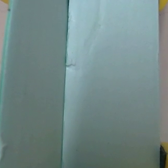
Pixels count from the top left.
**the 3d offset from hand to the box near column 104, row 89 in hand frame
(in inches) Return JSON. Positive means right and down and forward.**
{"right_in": -0.1, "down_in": -1.3, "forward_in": 0.0}

